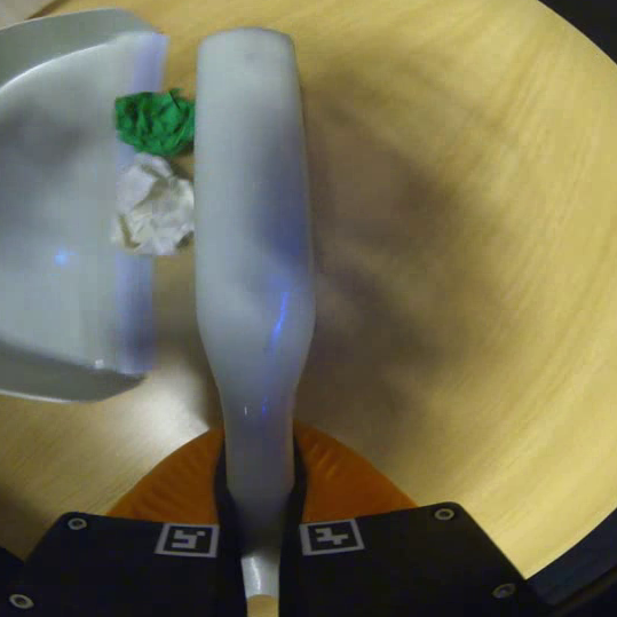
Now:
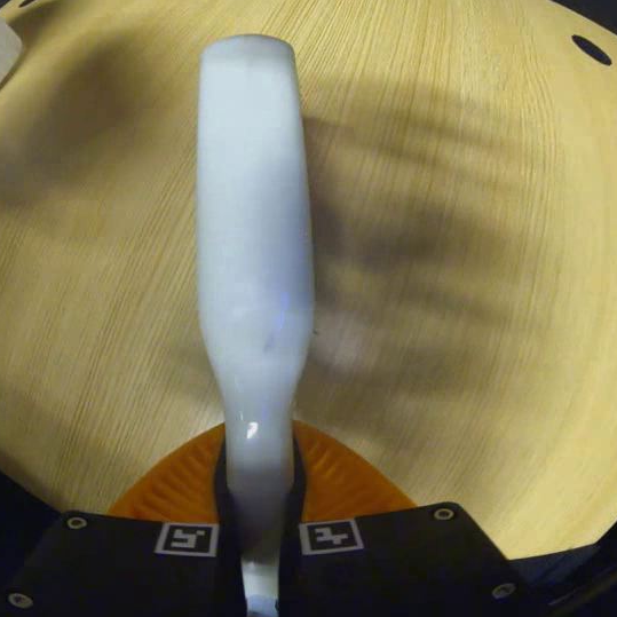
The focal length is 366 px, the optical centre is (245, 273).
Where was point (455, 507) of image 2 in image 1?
on the gripper
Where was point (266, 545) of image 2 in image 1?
on the gripper
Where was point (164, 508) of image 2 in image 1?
on the gripper
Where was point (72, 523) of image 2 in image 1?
on the gripper
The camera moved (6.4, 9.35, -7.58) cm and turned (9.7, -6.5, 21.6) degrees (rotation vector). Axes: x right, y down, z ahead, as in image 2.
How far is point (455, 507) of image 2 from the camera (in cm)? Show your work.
In image 1: it moves with the camera, so can't triangulate
Estimated depth ≈ 6.3 cm
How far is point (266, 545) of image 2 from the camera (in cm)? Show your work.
In image 1: it moves with the camera, so can't triangulate
Estimated depth ≈ 8.1 cm
